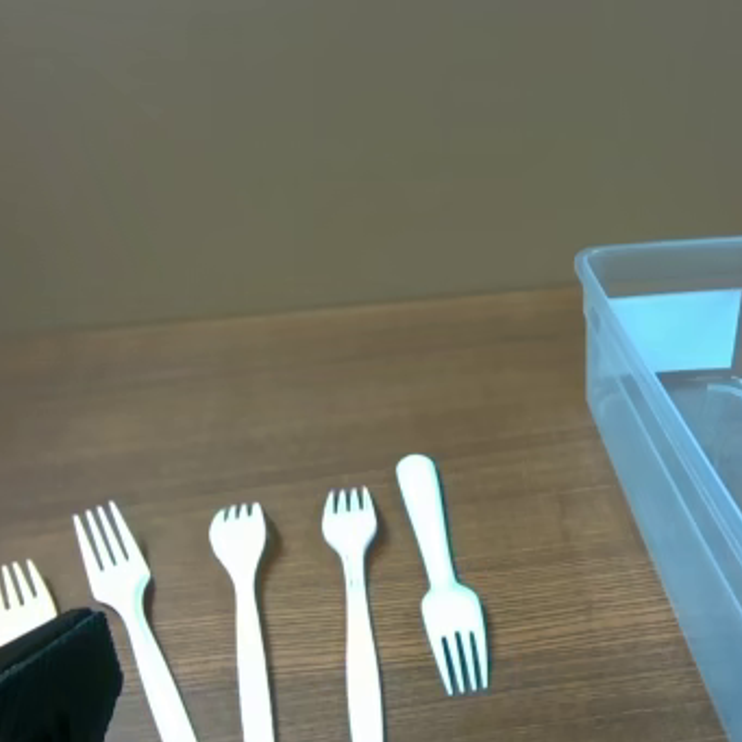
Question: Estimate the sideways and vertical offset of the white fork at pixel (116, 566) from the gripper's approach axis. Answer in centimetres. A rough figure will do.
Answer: left: 17cm; down: 16cm

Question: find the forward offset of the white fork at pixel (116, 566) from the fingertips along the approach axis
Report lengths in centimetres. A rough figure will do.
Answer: approx. 21cm

